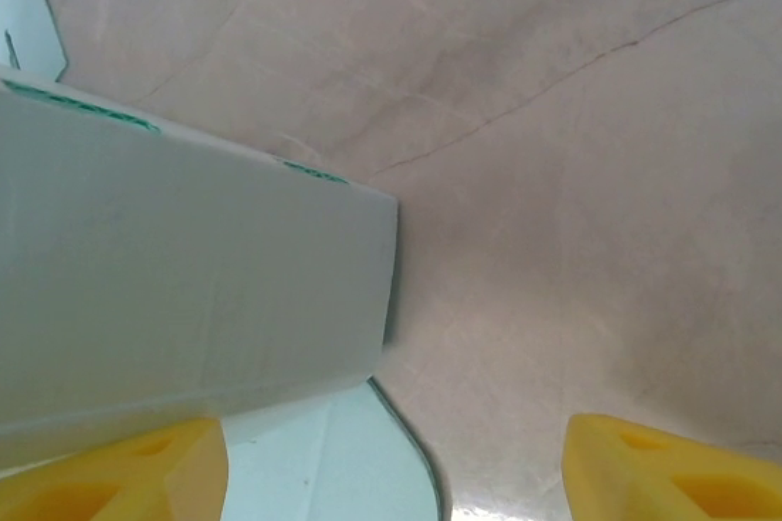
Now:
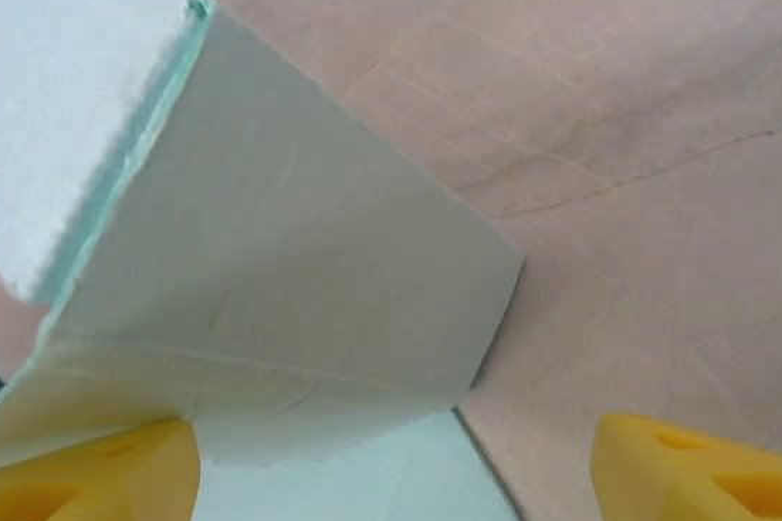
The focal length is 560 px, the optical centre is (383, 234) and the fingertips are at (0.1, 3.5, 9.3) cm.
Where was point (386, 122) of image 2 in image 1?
[256, 78]
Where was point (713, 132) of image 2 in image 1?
[576, 50]
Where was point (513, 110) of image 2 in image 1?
[374, 48]
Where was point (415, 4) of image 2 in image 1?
out of view
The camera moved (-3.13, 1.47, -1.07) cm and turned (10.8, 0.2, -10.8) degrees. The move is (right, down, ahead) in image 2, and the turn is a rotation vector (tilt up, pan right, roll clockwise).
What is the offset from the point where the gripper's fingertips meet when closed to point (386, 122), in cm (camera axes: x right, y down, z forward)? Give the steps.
Match in image 1: (256, 78)
Lens distortion: small
Without the rotation = (256, 78) rotated by (-10.8, -0.2, 10.8) degrees = (279, 166)
Shift in x = 279 - 386 = -107 px
Pixels from centre = 279 - 383 = -104 px
Depth = (focal length * move right - pixels from centre * move ahead) / shift = (560 * (-3.13) - (-104) * (-1.07)) / (-107) = (-1752.8 - 111.28) / (-107) = -1864.08 / (-107) = 17.4 cm
Right of the camera = (x - centre x) * depth / focal length = (386 - 383) * 17.4 / 560 = 0.1 cm
Down from the camera = (y - centre y) * depth / focal length = (122 - 234) * 17.4 / 560 = -3.5 cm
From the fingertips = (right, down, depth) - fingertips = (0.1, -3.5, 17.4) - (0.1, 3.5, 9.3) = (0.0, -7.0, 8.1) cm
Would closing now pinch that exact spot? no
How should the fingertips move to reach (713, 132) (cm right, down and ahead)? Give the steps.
Match in image 1: (576, 50)
Lens distortion: small
Without the rotation = (576, 50) rotated by (-10.8, -0.2, 10.8) degrees = (587, 198)
Shift in x = 587 - 713 = -126 px
Pixels from centre = 587 - 383 = 204 px
Depth = (focal length * move right - pixels from centre * move ahead) / shift = (560 * (-3.13) - 204 * (-1.07)) / (-126) = (-1752.8 - (-218.28)) / (-126) = -1534.52 / (-126) = 12.2 cm
Right of the camera = (x - centre x) * depth / focal length = (713 - 383) * 12.2 / 560 = 7.2 cm
Down from the camera = (y - centre y) * depth / focal length = (132 - 234) * 12.2 / 560 = -2.2 cm
From the fingertips = (right, down, depth) - fingertips = (7.2, -2.2, 12.2) - (0.1, 3.5, 9.3) = (7.1, -5.7, 2.9) cm
Would closing now pinch that exact spot? no
